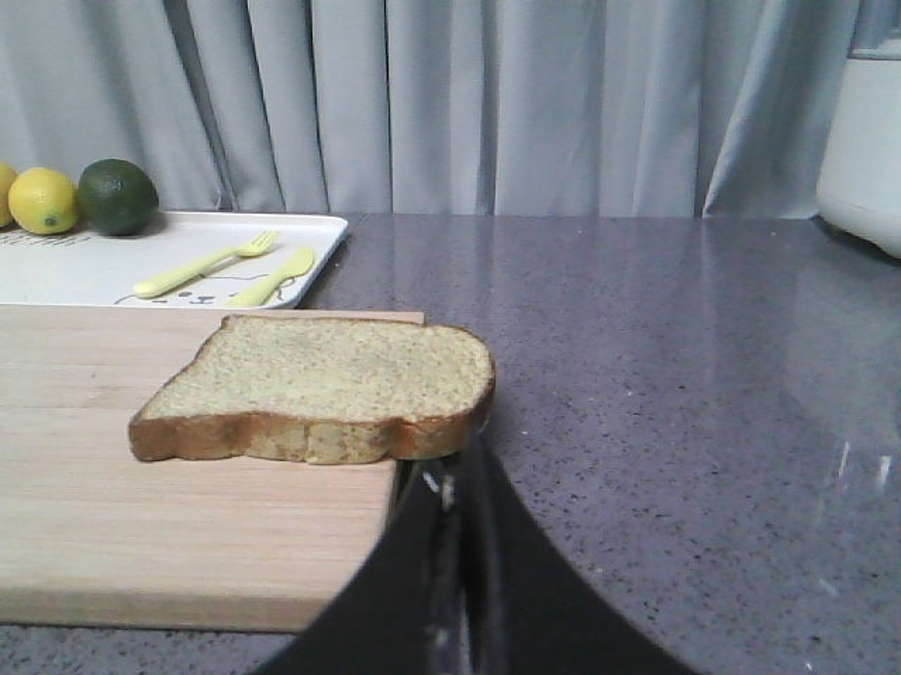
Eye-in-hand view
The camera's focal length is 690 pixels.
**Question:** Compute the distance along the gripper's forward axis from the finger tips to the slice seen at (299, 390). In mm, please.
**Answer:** roughly 171 mm

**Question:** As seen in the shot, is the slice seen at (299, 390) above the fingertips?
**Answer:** yes

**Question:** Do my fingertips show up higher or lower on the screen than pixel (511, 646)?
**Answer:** higher

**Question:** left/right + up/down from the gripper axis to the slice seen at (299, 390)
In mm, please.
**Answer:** 68 mm to the left, 62 mm down

